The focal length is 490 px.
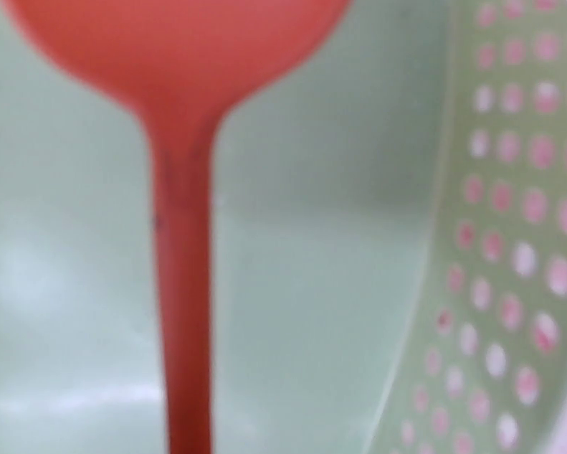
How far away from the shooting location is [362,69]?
6.08 inches

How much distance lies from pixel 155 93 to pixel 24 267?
0.411 feet

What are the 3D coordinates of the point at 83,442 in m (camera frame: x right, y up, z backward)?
(-0.077, -0.086, -0.163)

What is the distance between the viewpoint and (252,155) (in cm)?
15.4

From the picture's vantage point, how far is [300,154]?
0.16 metres

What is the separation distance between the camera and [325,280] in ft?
0.54

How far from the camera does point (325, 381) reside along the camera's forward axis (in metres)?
0.17

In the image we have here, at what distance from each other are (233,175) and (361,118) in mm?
48

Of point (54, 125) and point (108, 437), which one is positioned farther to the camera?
point (108, 437)

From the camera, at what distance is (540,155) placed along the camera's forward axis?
11.7 cm

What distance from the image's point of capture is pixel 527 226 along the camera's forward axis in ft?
0.40

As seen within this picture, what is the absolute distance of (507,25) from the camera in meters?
0.13

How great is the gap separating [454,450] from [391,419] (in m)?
0.05

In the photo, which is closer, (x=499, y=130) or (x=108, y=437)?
(x=499, y=130)

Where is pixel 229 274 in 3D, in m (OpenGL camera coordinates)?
(-0.018, -0.016, -0.160)

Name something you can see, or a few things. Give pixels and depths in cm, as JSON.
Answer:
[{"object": "orange spoon", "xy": [189, 267], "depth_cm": 5.9}]

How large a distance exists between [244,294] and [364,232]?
4.6 centimetres

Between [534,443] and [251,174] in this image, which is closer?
[534,443]
